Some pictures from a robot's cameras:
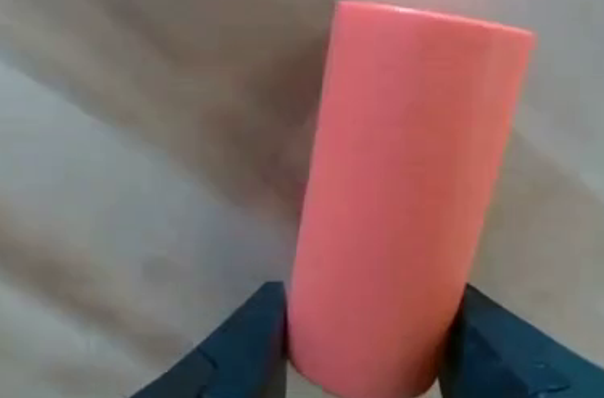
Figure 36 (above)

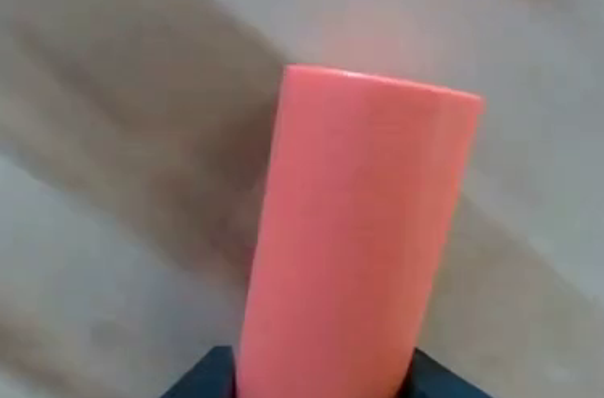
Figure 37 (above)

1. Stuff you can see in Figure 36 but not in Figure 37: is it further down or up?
down
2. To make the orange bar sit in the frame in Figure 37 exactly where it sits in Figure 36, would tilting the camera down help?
yes
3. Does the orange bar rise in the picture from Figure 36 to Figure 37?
no
